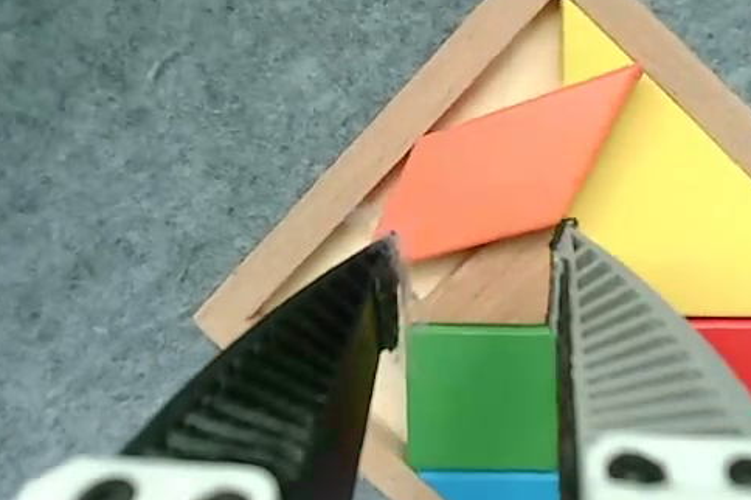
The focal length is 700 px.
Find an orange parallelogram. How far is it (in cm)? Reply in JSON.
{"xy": [508, 163], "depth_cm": 14.4}
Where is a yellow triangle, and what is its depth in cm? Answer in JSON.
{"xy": [686, 204], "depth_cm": 15.0}
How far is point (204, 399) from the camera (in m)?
0.089
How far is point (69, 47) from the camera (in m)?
0.164
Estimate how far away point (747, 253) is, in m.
0.150
